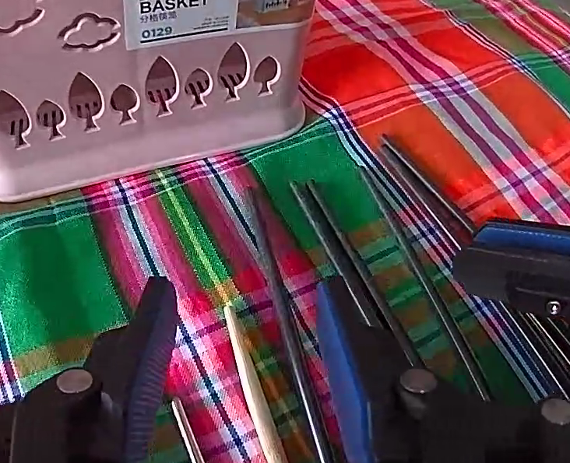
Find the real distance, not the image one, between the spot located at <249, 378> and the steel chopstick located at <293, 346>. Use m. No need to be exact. 0.02 m
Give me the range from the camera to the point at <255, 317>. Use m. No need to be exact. 0.16 m
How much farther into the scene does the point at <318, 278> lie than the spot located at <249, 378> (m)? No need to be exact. 0.03 m
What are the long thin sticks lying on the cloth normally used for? They look like chopsticks, which are normally used for picking up food.
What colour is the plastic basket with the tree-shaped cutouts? The basket is a pale pink.
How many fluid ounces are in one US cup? 8 fluid ounces
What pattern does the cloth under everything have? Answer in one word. Plaid
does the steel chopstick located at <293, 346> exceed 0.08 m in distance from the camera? yes
